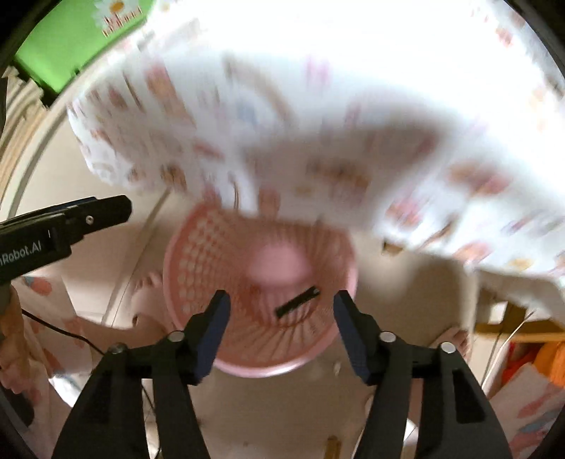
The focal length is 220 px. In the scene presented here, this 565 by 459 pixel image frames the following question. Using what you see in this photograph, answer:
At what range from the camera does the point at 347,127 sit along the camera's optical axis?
2.74 inches

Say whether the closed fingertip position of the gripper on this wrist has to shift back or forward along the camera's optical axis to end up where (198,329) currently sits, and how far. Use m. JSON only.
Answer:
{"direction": "back", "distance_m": 0.049}

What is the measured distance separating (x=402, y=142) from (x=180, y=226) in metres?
0.282

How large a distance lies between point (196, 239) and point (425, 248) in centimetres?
28.7

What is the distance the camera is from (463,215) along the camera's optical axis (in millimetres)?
85

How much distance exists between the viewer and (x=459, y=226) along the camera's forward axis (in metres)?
0.093

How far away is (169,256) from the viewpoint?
264 millimetres

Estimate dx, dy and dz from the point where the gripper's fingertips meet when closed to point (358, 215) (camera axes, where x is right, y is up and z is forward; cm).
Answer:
(5.0, 5.1, 0.9)

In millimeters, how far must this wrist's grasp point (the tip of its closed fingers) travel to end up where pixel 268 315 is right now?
321

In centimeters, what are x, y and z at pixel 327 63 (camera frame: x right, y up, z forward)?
(1.4, 5.3, 4.9)

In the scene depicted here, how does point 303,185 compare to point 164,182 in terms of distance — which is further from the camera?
point 164,182

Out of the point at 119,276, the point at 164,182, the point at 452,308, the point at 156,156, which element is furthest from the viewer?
the point at 119,276

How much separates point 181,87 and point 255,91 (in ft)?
0.130

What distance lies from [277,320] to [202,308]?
0.171m

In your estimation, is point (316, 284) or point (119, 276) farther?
point (119, 276)

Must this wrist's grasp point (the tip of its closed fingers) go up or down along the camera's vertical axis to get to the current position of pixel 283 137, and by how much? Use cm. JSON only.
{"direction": "up", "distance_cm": 8.1}

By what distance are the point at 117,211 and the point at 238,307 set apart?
346mm

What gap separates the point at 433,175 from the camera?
2.79 inches

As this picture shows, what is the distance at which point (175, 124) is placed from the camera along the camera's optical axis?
108 mm

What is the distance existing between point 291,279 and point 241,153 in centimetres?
35.0

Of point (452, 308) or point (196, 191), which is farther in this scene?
point (452, 308)

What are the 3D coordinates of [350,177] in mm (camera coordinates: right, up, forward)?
(33, 29, 100)

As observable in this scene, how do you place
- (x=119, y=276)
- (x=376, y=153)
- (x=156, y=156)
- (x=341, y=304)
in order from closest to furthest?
(x=376, y=153), (x=341, y=304), (x=156, y=156), (x=119, y=276)

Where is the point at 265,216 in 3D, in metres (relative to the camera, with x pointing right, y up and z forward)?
(-0.015, 0.019, 0.195)

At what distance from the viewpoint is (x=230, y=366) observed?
20.8 cm

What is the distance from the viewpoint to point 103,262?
1.344 feet

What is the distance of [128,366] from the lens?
0.182ft
